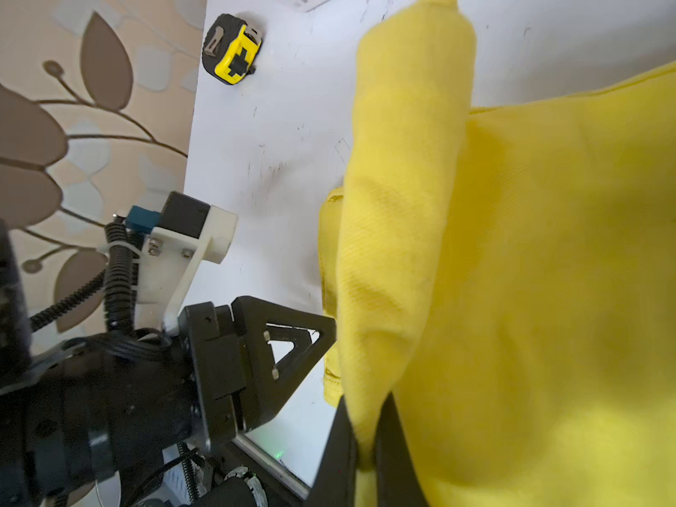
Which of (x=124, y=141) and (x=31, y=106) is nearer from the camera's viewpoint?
(x=31, y=106)

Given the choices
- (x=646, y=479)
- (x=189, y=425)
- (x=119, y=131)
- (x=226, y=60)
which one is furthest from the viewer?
(x=119, y=131)

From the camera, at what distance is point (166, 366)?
148 millimetres

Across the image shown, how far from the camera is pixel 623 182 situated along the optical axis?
0.125 meters

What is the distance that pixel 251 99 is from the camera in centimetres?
36.2

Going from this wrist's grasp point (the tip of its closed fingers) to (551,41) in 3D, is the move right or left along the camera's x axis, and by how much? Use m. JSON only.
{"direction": "right", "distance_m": 0.138}

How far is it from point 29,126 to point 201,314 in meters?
0.455

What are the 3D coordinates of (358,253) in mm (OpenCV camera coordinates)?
(7, 0, 89)

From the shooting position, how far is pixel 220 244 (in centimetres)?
20.2

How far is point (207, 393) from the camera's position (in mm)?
142

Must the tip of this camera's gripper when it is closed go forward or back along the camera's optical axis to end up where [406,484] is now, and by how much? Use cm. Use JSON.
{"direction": "back", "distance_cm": 3.4}

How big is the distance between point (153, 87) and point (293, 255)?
0.439m

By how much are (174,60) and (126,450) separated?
0.609m

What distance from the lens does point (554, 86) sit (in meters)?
0.178

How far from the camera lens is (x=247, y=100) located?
365 millimetres

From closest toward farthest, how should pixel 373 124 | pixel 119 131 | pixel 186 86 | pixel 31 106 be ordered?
pixel 373 124 → pixel 31 106 → pixel 119 131 → pixel 186 86

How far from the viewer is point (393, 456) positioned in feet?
0.223

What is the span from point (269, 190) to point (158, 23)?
431mm

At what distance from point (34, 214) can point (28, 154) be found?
72 millimetres

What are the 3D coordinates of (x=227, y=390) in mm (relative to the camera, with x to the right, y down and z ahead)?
(-54, 63, 145)

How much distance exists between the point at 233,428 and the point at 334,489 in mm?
101

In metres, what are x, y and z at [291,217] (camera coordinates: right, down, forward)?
(-0.048, -0.036, 0.311)

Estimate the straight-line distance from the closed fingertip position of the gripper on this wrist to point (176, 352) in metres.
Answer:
0.108

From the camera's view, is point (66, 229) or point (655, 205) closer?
point (655, 205)

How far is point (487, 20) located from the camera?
0.206 meters

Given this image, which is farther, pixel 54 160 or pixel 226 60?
pixel 54 160

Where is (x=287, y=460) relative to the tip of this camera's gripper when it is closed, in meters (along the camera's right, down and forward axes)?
(-0.058, 0.148, 0.202)
